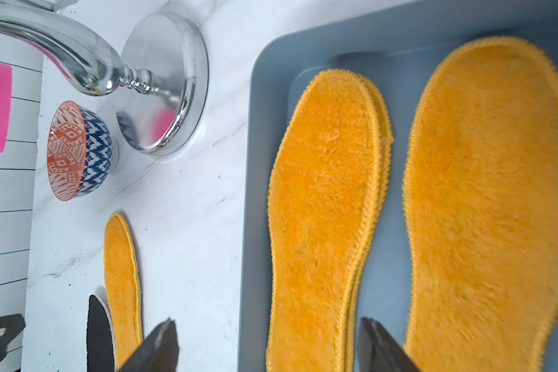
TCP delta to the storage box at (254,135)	1 centimeter left; 1 centimeter up; 14 centimeters forward
